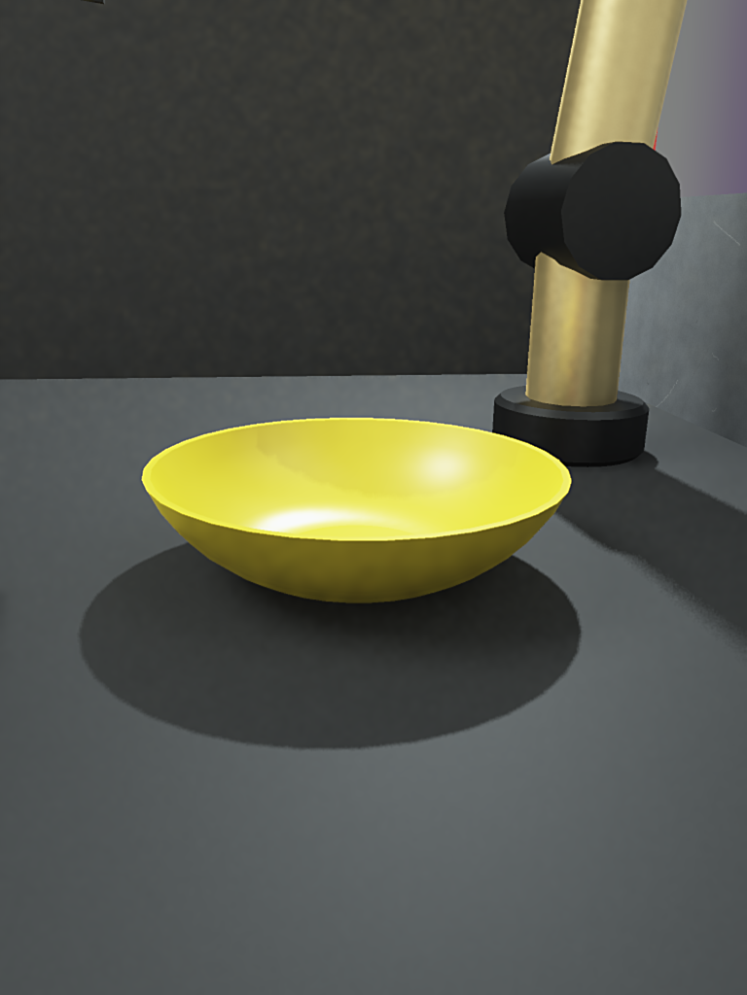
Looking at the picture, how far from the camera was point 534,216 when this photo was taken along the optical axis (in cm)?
49.4

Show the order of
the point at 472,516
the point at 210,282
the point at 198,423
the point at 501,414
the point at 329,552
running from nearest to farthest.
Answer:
the point at 329,552 < the point at 472,516 < the point at 501,414 < the point at 198,423 < the point at 210,282

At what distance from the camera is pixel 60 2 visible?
720 mm

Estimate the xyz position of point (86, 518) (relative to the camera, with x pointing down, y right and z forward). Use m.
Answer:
(0.010, -0.144, 0.409)

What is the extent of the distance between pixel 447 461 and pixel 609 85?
241 millimetres

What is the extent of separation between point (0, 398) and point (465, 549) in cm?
54.0

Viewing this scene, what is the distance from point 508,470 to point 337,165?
1.719 feet

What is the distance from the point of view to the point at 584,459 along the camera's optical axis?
1.657 ft

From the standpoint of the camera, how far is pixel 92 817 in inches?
8.01

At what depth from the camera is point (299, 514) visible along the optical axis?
398mm

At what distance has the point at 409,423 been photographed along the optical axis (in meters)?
0.423

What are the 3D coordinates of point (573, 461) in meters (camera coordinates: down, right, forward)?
(-0.023, 0.124, 0.506)

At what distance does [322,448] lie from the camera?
42.2 cm

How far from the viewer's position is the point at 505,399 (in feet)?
1.750

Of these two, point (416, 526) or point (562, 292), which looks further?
point (562, 292)

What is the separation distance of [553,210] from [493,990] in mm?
413

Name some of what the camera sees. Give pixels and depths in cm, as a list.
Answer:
- bowl (356, 499): 41.0 cm

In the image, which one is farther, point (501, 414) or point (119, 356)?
point (119, 356)
